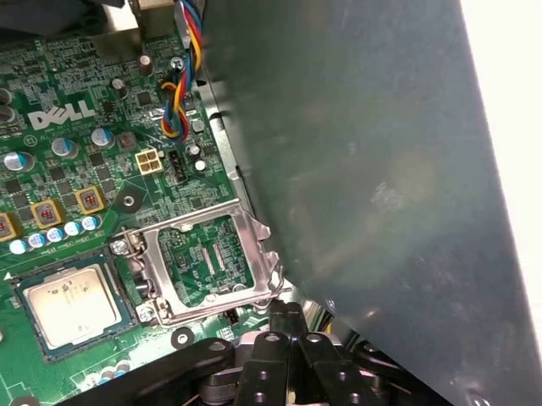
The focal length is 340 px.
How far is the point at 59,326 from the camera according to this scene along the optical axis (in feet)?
0.491

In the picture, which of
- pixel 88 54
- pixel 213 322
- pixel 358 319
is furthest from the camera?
pixel 213 322

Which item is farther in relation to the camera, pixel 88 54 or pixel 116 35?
pixel 88 54

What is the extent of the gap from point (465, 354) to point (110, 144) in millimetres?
157

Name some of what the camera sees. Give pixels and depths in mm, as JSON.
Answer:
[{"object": "cpu", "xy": [67, 303], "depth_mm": 150}]

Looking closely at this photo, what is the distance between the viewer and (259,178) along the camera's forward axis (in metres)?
0.151

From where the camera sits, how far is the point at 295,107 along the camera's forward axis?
92mm

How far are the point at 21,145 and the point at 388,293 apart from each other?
0.161 metres

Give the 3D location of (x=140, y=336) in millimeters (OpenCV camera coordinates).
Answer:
(-64, 63, 166)

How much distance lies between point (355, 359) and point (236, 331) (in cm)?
8.9

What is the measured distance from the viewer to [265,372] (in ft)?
0.295

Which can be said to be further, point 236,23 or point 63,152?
point 63,152

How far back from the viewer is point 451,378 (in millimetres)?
68

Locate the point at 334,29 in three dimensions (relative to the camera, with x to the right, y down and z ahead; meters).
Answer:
(0.012, -0.035, 0.064)

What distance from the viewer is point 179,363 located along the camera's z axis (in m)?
0.097

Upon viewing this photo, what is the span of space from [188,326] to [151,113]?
0.108 metres

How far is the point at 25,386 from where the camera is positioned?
0.152m

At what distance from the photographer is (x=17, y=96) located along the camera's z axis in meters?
0.145
